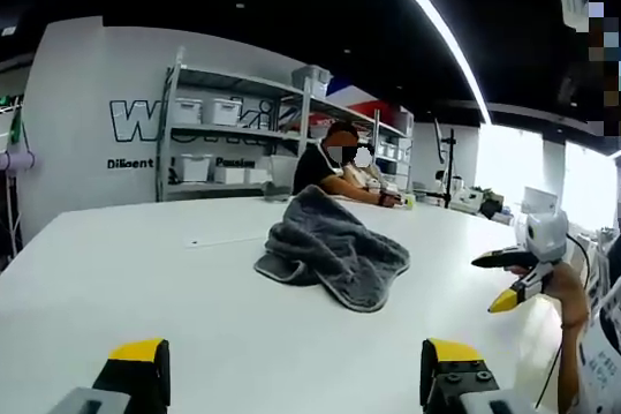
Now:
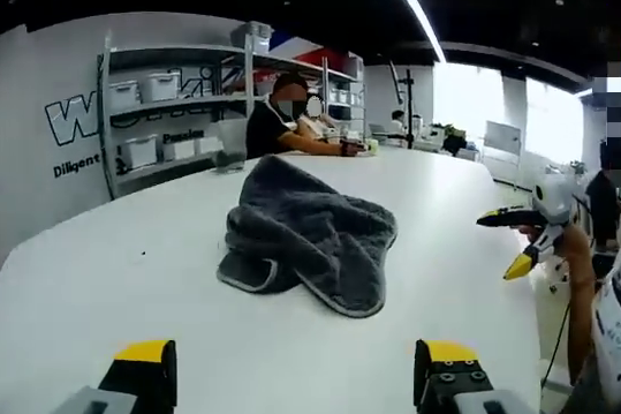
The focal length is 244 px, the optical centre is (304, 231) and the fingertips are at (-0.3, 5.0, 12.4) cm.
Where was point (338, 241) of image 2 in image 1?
[355, 259]
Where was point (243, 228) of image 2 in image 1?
[282, 237]
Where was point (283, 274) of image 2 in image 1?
[307, 273]
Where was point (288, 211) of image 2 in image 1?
[320, 231]
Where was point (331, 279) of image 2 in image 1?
[343, 280]
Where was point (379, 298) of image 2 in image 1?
[379, 300]
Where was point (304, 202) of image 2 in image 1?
[334, 225]
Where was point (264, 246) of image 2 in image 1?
[296, 250]
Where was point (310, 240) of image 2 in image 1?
[332, 250]
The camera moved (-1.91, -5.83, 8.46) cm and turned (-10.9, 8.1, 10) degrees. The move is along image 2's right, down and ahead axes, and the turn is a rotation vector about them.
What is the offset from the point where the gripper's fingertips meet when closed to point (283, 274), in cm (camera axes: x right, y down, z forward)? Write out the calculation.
Match in image 1: (307, 273)
Lens distortion: small
Corrected for the turn = (307, 273) rotated by (10.9, -8.1, -10) degrees = (276, 228)
Shift in y = 228 - 274 = -46 px
Pixels from centre = 228 - 231 = -3 px
Depth = (focal length * move down - pixels from centre * move ahead) / shift = (244 * (-5.83) - (-3) * 8.46) / (-46) = (-1422.52 - (-25.38)) / (-46) = -1397.14 / (-46) = 30.4 cm
Right of the camera = (x - centre x) * depth / focal length = (283 - 304) * 30.4 / 244 = -2.6 cm
Down from the camera = (y - centre y) * depth / focal length = (274 - 231) * 30.4 / 244 = 5.4 cm
Offset = (right, down, depth) - fingertips = (-2.6, 5.4, 30.4) - (-0.3, 5.0, 12.4) = (-2.3, 0.4, 18.0) cm
Between the fingers? no
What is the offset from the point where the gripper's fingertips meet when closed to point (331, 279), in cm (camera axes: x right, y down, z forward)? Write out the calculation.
Match in image 1: (343, 280)
Lens distortion: small
Corrected for the turn = (343, 280) rotated by (10.9, -8.1, -10) degrees = (312, 228)
Shift in y = 228 - 279 = -51 px
Pixels from centre = 228 - 231 = -3 px
Depth = (focal length * move down - pixels from centre * move ahead) / shift = (244 * (-5.83) - (-3) * 8.46) / (-51) = (-1422.52 - (-25.38)) / (-51) = -1397.14 / (-51) = 27.4 cm
Right of the camera = (x - centre x) * depth / focal length = (331 - 304) * 27.4 / 244 = 3.0 cm
Down from the camera = (y - centre y) * depth / focal length = (279 - 231) * 27.4 / 244 = 5.4 cm
Offset = (right, down, depth) - fingertips = (3.0, 5.4, 27.4) - (-0.3, 5.0, 12.4) = (3.3, 0.4, 15.0) cm
Between the fingers? no
